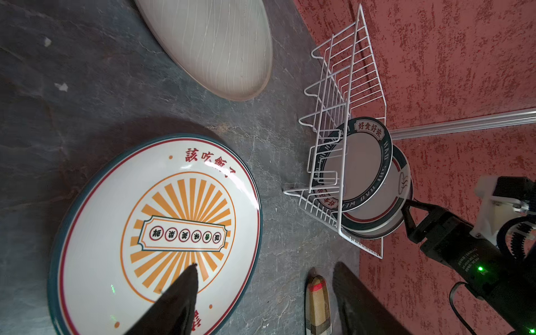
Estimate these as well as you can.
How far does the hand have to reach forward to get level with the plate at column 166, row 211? 83 millimeters.
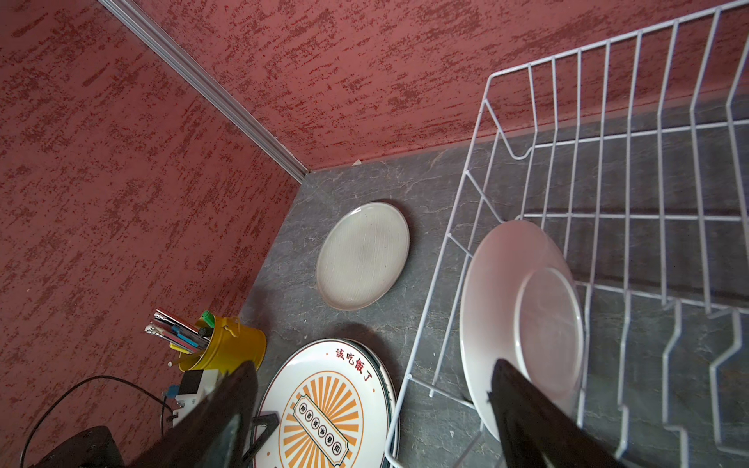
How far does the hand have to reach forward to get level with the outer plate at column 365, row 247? 372 millimeters.
